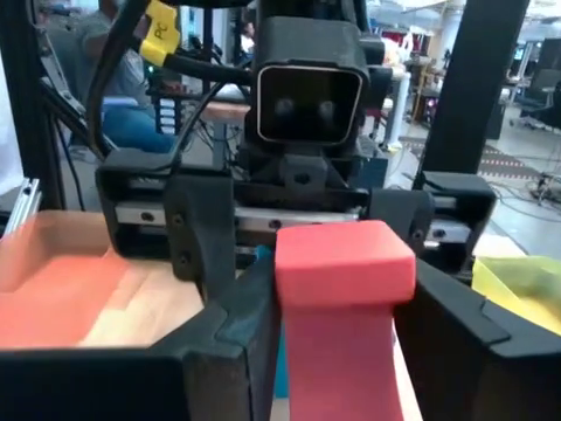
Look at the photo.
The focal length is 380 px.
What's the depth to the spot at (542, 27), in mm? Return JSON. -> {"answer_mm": 4255}
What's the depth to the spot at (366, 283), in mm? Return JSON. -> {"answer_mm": 83}
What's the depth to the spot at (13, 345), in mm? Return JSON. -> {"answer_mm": 393}
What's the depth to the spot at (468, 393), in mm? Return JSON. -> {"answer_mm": 63}
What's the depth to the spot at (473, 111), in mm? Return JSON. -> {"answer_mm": 3122}
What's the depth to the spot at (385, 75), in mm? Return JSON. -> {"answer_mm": 163}
